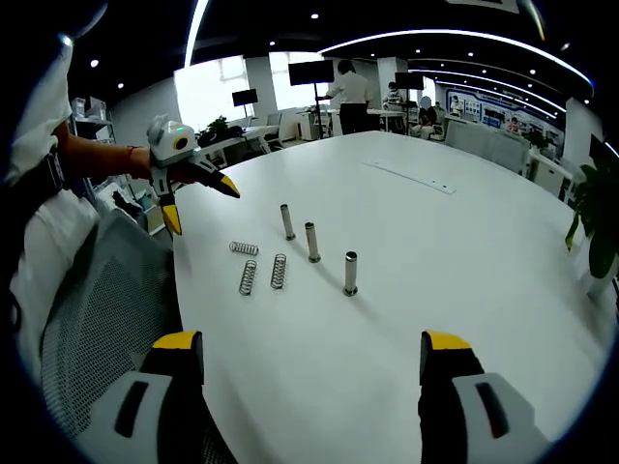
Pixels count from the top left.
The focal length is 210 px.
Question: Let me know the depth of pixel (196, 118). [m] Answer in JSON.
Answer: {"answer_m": 3.264}

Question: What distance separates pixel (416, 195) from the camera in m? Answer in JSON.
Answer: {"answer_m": 0.404}

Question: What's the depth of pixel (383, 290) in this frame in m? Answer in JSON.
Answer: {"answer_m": 0.229}

